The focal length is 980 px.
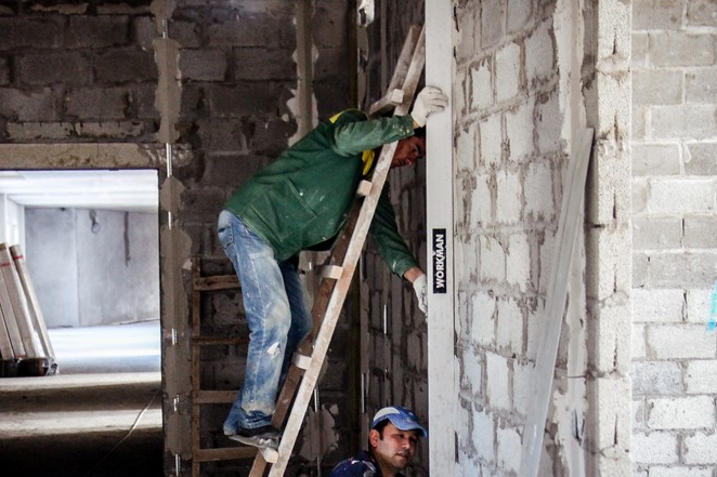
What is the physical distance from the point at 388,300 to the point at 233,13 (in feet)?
5.85

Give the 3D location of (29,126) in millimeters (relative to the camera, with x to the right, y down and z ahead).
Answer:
(-1712, -588, 5054)

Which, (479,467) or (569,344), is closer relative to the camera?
(569,344)

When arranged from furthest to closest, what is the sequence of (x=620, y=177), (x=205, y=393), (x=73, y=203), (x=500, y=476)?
1. (x=73, y=203)
2. (x=205, y=393)
3. (x=500, y=476)
4. (x=620, y=177)

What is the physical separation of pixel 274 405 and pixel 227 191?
165 cm

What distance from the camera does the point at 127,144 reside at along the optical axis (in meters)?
5.10

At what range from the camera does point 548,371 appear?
2.71 meters

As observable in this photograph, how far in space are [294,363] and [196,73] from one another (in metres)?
2.03

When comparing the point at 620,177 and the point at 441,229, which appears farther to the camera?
the point at 441,229

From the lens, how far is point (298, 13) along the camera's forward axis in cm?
528

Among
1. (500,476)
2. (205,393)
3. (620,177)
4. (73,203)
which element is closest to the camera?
(620,177)

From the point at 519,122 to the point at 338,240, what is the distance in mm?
1002

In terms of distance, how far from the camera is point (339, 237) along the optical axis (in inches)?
154

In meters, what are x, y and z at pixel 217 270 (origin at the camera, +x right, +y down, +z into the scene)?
(-0.75, 0.17, 5.16)

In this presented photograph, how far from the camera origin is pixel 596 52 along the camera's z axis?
2.61 m

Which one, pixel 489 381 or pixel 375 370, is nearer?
pixel 489 381

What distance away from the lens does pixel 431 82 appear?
11.5 feet

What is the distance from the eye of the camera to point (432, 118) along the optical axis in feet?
11.5

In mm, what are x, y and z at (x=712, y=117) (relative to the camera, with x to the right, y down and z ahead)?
(1574, -539, 4533)

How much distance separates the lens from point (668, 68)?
4515mm

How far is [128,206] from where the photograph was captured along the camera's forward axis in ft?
61.7

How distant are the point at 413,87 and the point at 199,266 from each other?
1957mm

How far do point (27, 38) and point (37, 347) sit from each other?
25.4 ft
